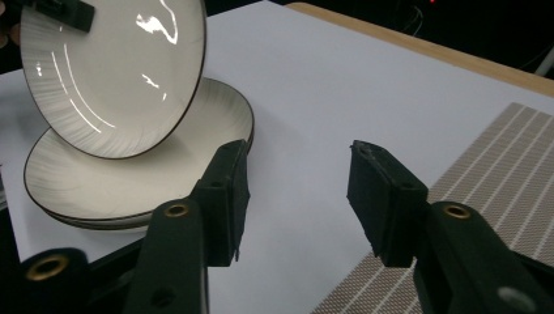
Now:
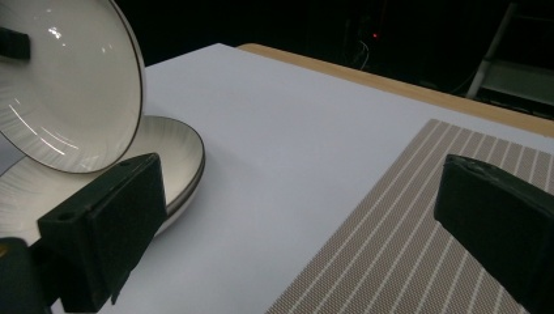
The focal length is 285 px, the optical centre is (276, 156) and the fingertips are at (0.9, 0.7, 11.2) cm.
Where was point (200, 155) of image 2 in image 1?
[249, 124]
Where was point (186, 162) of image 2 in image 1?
[232, 130]
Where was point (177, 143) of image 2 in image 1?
[222, 108]
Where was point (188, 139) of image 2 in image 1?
[235, 105]
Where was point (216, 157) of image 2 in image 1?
[262, 126]
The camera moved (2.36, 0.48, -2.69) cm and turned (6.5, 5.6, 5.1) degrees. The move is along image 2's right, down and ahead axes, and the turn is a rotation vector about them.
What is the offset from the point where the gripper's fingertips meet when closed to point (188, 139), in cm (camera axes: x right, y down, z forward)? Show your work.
In image 1: (235, 105)
Lens distortion: small
Without the rotation = (235, 105) rotated by (-6.5, -5.6, -5.1) degrees = (204, 142)
Parallax in x = 204 - 188 = 16 px
Pixels from centre = 204 - 276 = -72 px
Depth = (focal length · move right - pixels from centre · move ahead) / parallax = (285 · 2.36 - (-72) · (-2.69)) / 16 = (672.6 - 193.68) / 16 = 478.92 / 16 = 29.9 cm
Right of the camera = (x - centre x) · depth / focal length = (188 - 276) · 29.9 / 285 = -9.2 cm
Down from the camera = (y - centre y) · depth / focal length = (139 - 156) · 29.9 / 285 = -1.8 cm
From the fingertips = (right, down, depth) - fingertips = (-9.2, -1.8, 29.9) - (0.9, 0.7, 11.2) = (-10.1, -2.5, 18.7) cm
If I closed now, would that point be between the fingertips? no
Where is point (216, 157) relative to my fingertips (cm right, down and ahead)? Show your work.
In image 1: (262, 126)
Lens distortion: small
Without the rotation = (262, 126) rotated by (-6.5, -5.6, -5.1) degrees = (233, 161)
Parallax in x = 233 - 216 = 17 px
Pixels from centre = 233 - 276 = -43 px
Depth = (focal length · move right - pixels from centre · move ahead) / parallax = (285 · 2.36 - (-43) · (-2.69)) / 17 = (672.6 - 115.67) / 17 = 556.93 / 17 = 32.8 cm
Right of the camera = (x - centre x) · depth / focal length = (216 - 276) · 32.8 / 285 = -6.9 cm
Down from the camera = (y - centre y) · depth / focal length = (157 - 156) · 32.8 / 285 = 0.1 cm
From the fingertips = (right, down, depth) - fingertips = (-6.9, 0.1, 32.8) - (0.9, 0.7, 11.2) = (-7.8, -0.6, 21.6) cm
If I closed now, would that point be between the fingertips? no
